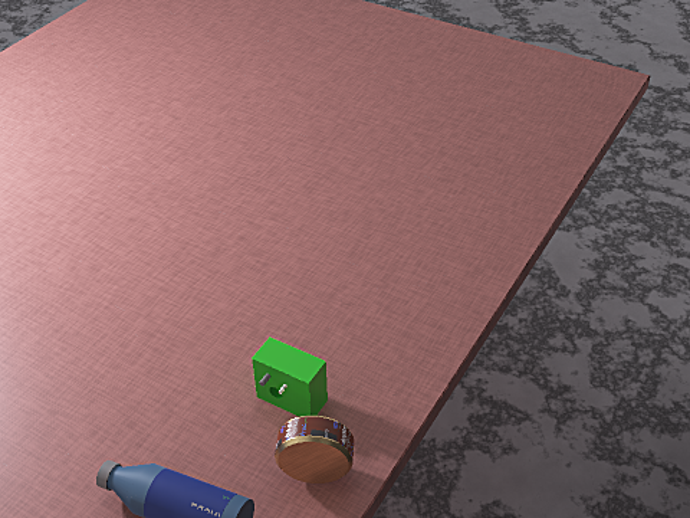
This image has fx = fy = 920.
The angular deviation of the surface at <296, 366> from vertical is 90°.
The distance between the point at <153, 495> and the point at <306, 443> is 168 mm.
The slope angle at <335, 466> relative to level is 90°.
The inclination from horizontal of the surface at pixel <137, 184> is 0°.
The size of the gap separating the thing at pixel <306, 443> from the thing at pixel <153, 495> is 50 mm.
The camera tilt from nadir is 48°.
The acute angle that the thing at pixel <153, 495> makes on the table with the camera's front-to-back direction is 66°.
